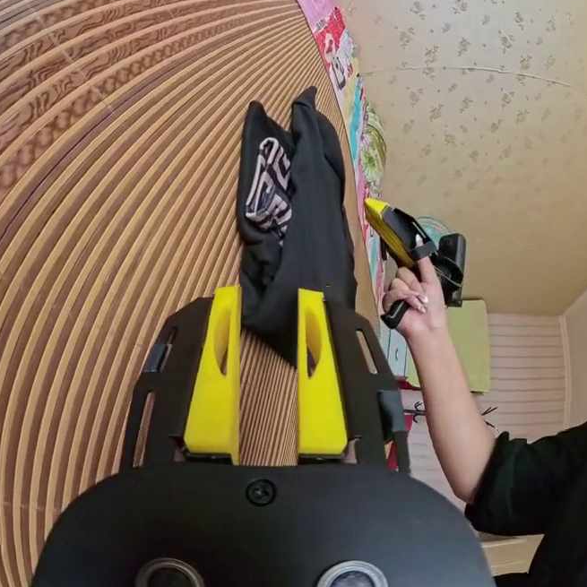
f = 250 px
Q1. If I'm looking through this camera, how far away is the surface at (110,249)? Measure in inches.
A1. Around 4.7 inches.

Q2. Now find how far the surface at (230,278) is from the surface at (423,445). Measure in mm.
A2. Straight line: 3264 millimetres.

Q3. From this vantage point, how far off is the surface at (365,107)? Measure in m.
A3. 1.218 metres, roughly.

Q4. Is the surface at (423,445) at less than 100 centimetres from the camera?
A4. No

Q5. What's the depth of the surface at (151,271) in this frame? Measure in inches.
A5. 5.7 inches from the camera.

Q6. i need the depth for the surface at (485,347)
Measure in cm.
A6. Its depth is about 245.2 centimetres.

